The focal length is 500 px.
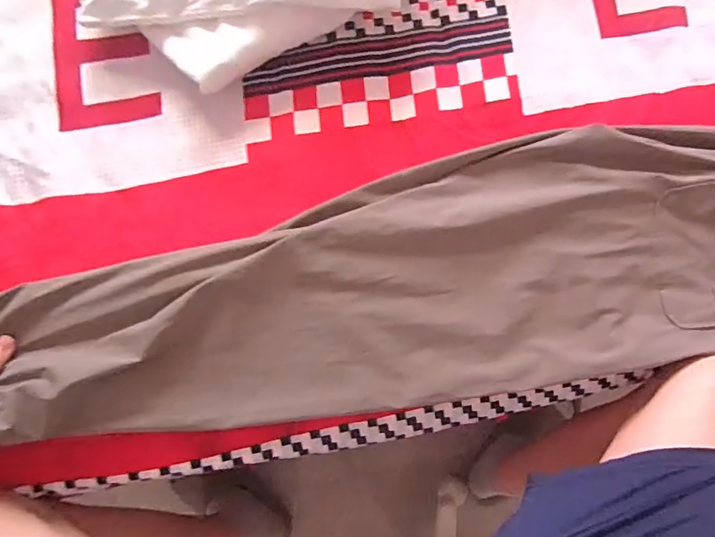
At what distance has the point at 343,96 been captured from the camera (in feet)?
1.81

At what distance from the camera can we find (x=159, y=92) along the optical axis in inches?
22.82

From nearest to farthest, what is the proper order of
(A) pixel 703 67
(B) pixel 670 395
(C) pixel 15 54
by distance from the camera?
(B) pixel 670 395
(A) pixel 703 67
(C) pixel 15 54

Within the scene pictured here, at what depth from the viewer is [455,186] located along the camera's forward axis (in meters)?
0.51

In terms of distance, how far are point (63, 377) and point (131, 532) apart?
15.19 inches

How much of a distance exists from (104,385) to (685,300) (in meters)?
0.60

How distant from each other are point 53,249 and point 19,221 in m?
0.04

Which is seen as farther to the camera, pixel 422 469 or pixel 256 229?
pixel 422 469

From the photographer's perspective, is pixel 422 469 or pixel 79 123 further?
pixel 422 469

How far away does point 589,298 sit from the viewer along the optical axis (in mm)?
488

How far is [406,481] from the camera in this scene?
3.192 feet

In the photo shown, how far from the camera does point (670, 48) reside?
20.89 inches

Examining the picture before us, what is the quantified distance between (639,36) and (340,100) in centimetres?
34.3

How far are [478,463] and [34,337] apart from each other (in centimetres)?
67.4

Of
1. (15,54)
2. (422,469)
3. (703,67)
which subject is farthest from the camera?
(422,469)

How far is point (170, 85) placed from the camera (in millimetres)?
576

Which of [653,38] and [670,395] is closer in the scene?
[670,395]

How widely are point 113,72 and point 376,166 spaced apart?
0.30 meters

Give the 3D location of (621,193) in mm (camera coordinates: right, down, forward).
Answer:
(271, -77, 478)

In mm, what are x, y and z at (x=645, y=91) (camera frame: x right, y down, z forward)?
(323, -198, 525)

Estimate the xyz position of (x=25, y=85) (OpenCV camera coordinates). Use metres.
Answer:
(-0.342, -0.190, 0.584)

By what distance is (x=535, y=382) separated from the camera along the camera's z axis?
51.8 centimetres

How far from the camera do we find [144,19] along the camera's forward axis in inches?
21.42
